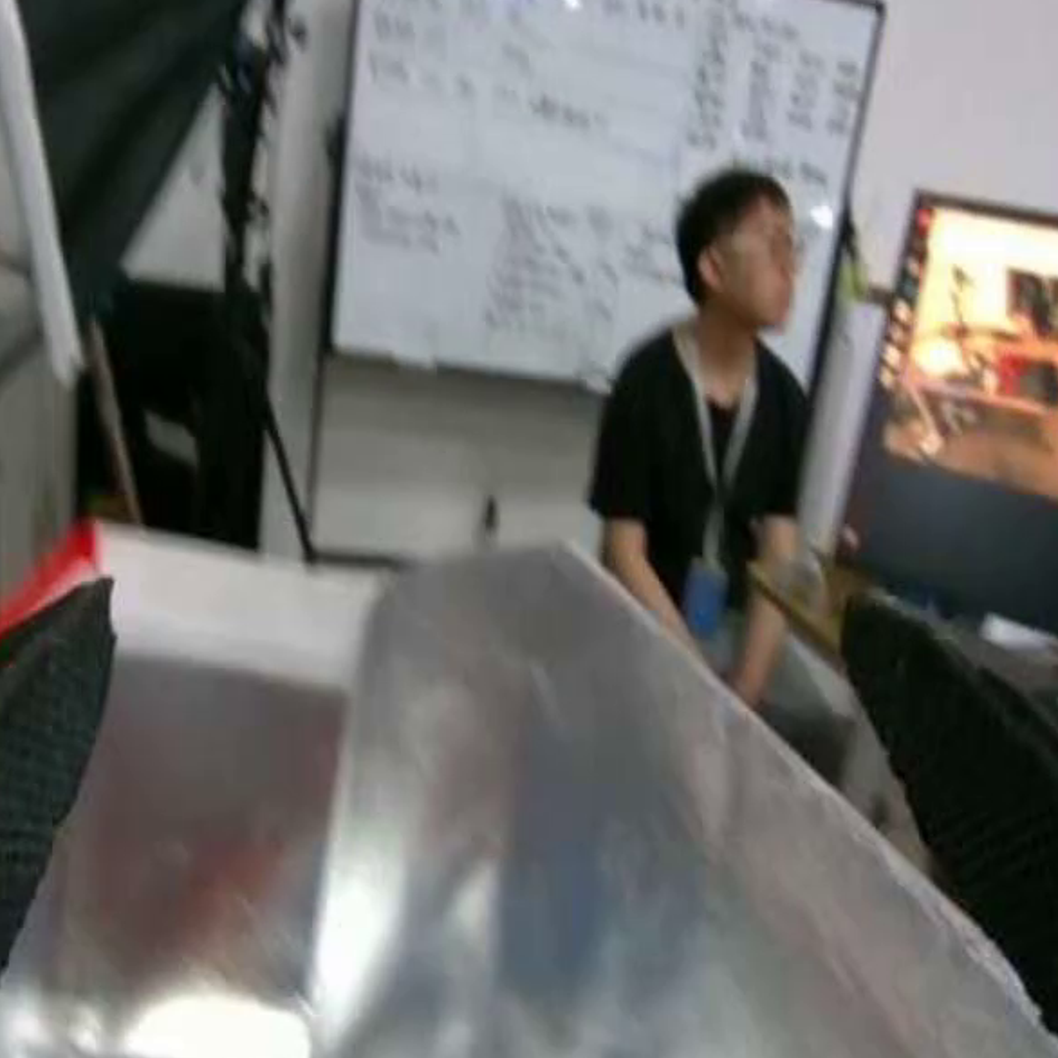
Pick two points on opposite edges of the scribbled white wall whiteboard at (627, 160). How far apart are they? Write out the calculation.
Physical size ≈ 144.7 cm
Endpoints: (345, 120), (852, 192)
Apparent size = √((852 − 345)² + (192 − 120)²) = 512 px
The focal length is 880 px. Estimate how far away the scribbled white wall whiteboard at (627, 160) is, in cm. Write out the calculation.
Depth = focal length × physical size / apparent size = 880 × 144.7 / 512 = 248.7 cm
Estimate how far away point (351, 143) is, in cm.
224.8
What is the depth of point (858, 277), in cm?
252.5
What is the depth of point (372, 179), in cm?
227.6
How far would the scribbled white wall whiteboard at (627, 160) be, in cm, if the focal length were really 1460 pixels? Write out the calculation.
Depth = focal length × physical size / apparent size = 1460 × 144.7 / 512 = 412.6 cm
